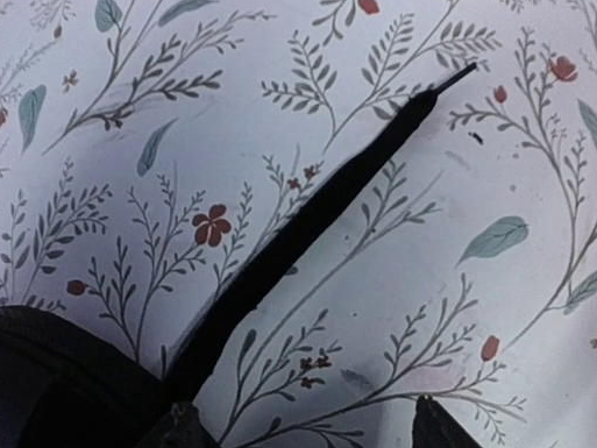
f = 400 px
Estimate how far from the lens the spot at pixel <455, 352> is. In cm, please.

~11.4 cm

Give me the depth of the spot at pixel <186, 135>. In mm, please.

~139 mm

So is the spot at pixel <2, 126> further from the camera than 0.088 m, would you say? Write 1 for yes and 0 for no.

1

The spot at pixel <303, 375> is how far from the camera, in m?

~0.120 m

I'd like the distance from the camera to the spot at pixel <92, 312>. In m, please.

~0.135 m

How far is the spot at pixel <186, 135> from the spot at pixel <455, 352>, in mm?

~118 mm

